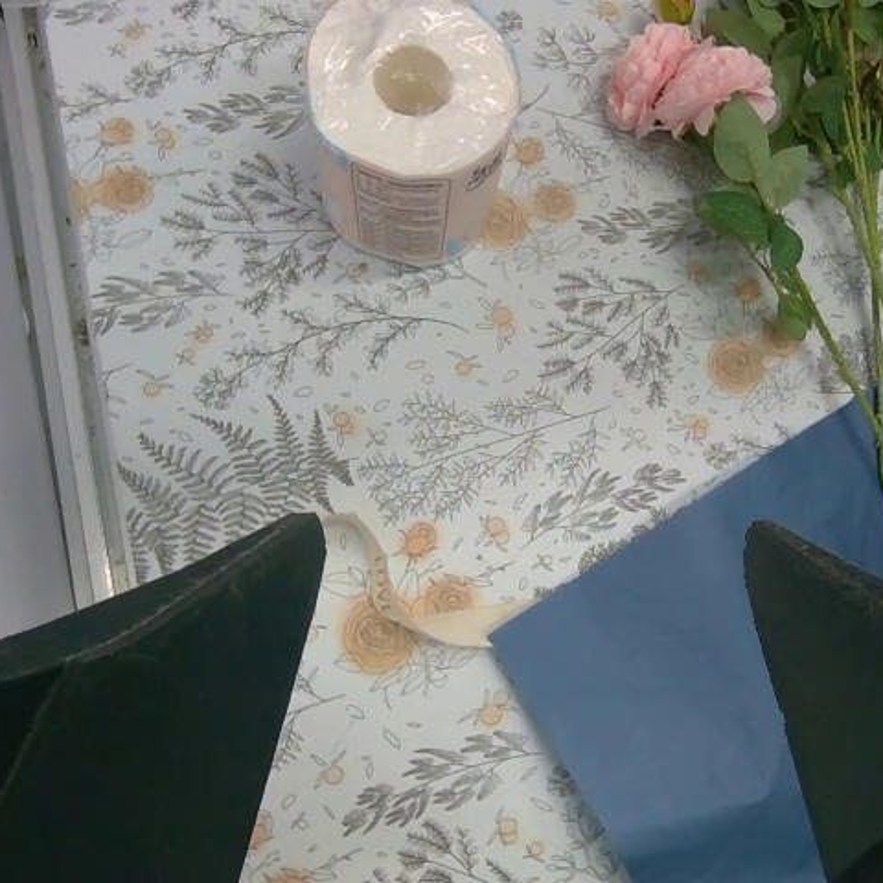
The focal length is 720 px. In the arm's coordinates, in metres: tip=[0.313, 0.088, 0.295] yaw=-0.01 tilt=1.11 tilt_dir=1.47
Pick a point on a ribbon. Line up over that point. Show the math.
Ribbon: at (464, 626)
Where the gripper would land: (446, 586)
Gap right in the picture ≈ 0.011 m
Gap up in the picture ≈ -0.022 m
Picture right, in the arm's axes = (cos(yaw), sin(yaw)) = (cos(-0.01), sin(-0.01)) = (1.000, -0.010)
Picture up, in the arm's axes = (-sin(yaw), cos(yaw)) = (0.010, 1.000)
Move = gap right × picture right + gap up × picture up = 0.011 × (1.000, -0.010) + (-0.022) × (0.010, 1.000) = (0.011, -0.022) m
New position = tip + move = (0.313, 0.088) + (0.011, -0.022) = (0.324, 0.066) m
Distance to move = √(0.011² + (-0.022)²) = 0.025 m
Lined up before the move (within 0.02 m)? 0.025 ≥ 0.02, so no
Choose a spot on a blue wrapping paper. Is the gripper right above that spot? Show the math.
Blue wrapping paper: at (635, 670)
Where the gripper would land: (446, 586)
Gap right in the picture ≈ 0.110 m
Gap up in the picture ≈ -0.047 m
Picture right, in the arm's axes = (cos(yaw), sin(yaw)) = (cos(-0.01), sin(-0.01)) = (1.000, -0.010)
Picture up, in the arm's axes = (-sin(yaw), cos(yaw)) = (0.010, 1.000)
Move = gap right × picture right + gap up × picture up = 0.110 × (1.000, -0.010) + (-0.047) × (0.010, 1.000) = (0.110, -0.048) m
New position = tip + move = (0.313, 0.088) + (0.110, -0.048) = (0.423, 0.040) m
Distance to move = √(0.110² + (-0.048)²) = 0.120 m
Lined up (within 0.02 m)? 0.120 ≥ 0.02, so no
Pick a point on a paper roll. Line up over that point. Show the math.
Paper roll: at (411, 78)
Where the gripper would land: (446, 586)
Gap right in the picture ≈ -0.033 m
Gap up in the picture ≈ 0.246 m
Picture right, in the arm's axes = (cos(yaw), sin(yaw)) = (cos(-0.01), sin(-0.01)) = (1.000, -0.010)
Picture up, in the arm's axes = (-sin(yaw), cos(yaw)) = (0.010, 1.000)
Move = gap right × picture right + gap up × picture up = -0.033 × (1.000, -0.010) + 0.246 × (0.010, 1.000) = (-0.031, 0.246) m
New position = tip + move = (0.313, 0.088) + (-0.031, 0.246) = (0.282, 0.334) m
Distance to move = √((-0.031)² + 0.246²) = 0.248 m
Lined up before the move (within 0.02 m)? 0.248 ≥ 0.02, so no
